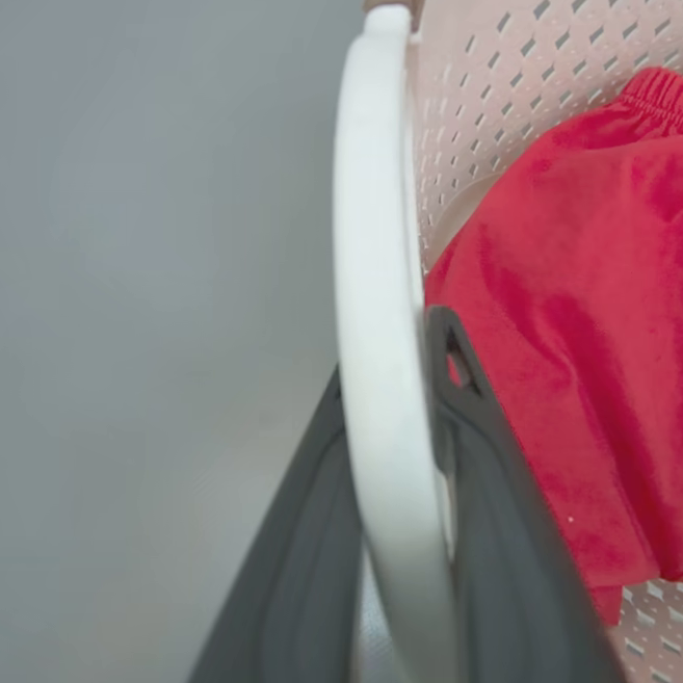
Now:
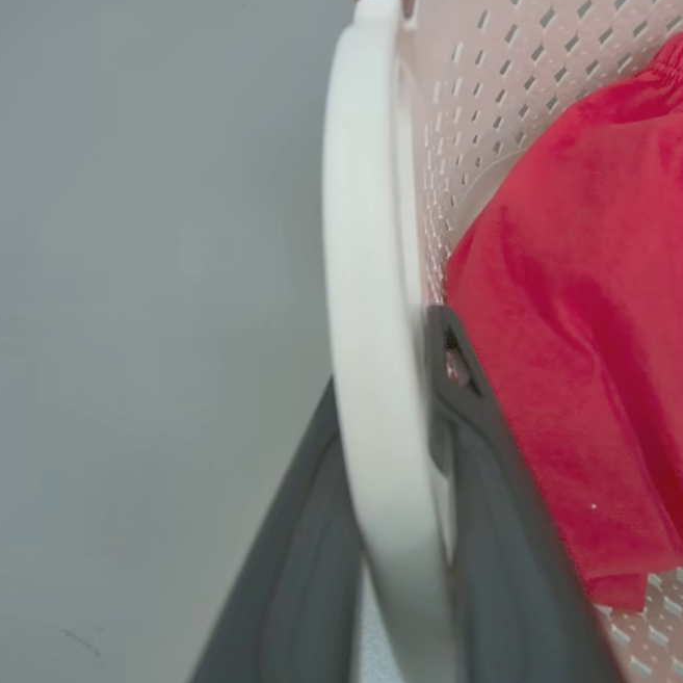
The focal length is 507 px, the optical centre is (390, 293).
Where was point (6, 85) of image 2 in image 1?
out of view
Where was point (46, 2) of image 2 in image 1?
out of view
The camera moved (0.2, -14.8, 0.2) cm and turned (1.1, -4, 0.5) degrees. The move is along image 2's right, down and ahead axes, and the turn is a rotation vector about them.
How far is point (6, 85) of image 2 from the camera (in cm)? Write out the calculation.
In image 1: out of view, so can't triangulate
Depth ≈ 38.6 cm
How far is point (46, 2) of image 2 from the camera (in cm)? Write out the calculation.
In image 1: out of view, so can't triangulate
Depth ≈ 39.2 cm
